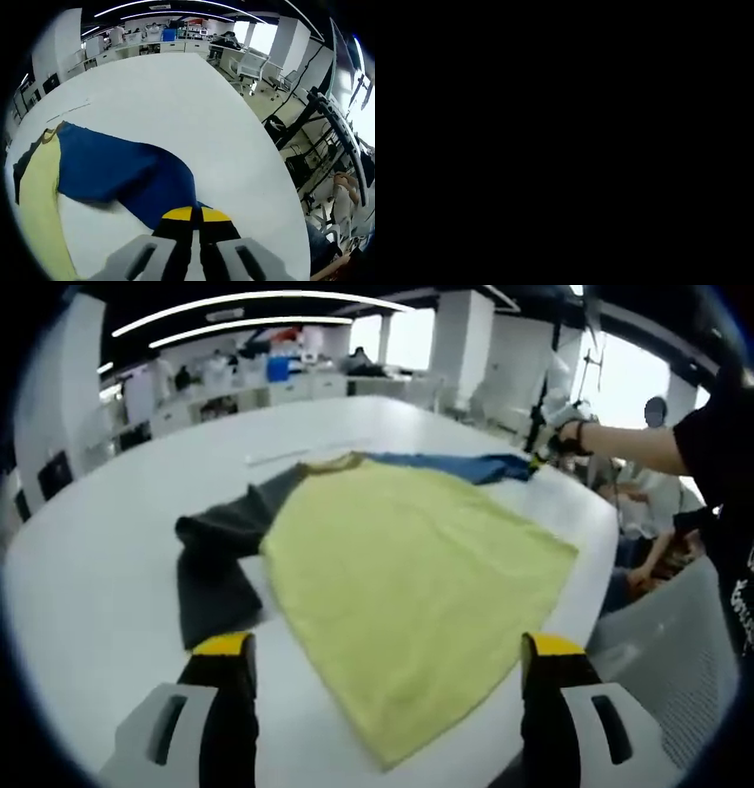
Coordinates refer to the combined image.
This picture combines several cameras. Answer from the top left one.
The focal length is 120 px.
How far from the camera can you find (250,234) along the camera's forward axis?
0.124m

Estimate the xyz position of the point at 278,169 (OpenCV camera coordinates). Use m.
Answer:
(0.158, 0.036, 0.191)

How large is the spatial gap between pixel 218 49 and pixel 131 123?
3605mm

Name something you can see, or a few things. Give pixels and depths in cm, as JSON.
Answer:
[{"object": "blue sleeve", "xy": [123, 173], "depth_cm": 15.1}]

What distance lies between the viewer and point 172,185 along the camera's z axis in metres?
0.150

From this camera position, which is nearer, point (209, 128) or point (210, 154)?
point (210, 154)

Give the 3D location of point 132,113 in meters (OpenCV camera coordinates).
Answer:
(-0.133, -0.080, 0.237)

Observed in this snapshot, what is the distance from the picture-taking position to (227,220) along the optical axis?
0.266 ft

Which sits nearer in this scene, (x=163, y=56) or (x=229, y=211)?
(x=229, y=211)

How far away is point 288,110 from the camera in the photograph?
198.6cm

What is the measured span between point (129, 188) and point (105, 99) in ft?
0.937

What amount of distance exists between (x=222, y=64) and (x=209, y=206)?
348.0 centimetres

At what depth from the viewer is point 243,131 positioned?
0.236m

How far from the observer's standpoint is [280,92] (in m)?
2.568

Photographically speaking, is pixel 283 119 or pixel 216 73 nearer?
pixel 216 73

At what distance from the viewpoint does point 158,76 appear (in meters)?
0.359

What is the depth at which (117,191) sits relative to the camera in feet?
0.439

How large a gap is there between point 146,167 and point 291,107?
321.5cm
